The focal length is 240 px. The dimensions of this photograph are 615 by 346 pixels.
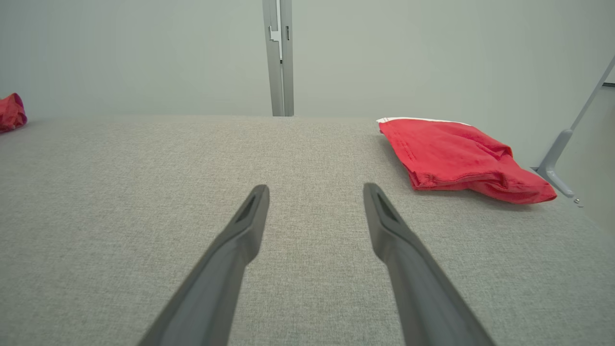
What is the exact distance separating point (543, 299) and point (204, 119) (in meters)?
0.52

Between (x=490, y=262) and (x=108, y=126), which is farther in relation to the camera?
(x=108, y=126)

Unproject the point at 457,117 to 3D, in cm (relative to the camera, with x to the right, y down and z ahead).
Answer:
(50.3, -18.3, 78.3)

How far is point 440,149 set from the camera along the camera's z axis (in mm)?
281

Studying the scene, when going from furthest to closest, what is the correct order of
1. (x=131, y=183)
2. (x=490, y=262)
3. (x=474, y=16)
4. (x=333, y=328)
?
(x=474, y=16)
(x=131, y=183)
(x=490, y=262)
(x=333, y=328)

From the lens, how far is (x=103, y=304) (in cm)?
17.3

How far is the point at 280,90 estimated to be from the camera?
2.485ft

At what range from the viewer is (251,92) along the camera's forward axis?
0.76m

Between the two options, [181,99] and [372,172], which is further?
[181,99]

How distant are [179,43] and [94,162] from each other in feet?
1.74

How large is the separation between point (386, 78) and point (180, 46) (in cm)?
62.5

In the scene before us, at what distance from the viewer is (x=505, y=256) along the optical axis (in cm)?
21.1

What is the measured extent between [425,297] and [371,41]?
75.3 cm

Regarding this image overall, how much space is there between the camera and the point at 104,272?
0.627ft

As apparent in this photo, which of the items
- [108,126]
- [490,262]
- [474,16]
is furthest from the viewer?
[474,16]

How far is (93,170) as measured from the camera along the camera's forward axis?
0.30 metres

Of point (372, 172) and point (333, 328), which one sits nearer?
point (333, 328)

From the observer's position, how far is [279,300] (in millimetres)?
179

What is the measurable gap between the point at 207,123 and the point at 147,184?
188 mm

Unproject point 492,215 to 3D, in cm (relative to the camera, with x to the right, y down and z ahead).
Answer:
(20.1, 4.6, 25.1)

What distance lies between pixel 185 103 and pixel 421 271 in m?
0.88

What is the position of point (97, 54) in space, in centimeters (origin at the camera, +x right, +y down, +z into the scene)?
(-64.9, -36.7, 70.4)

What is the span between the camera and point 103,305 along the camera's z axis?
0.568 feet
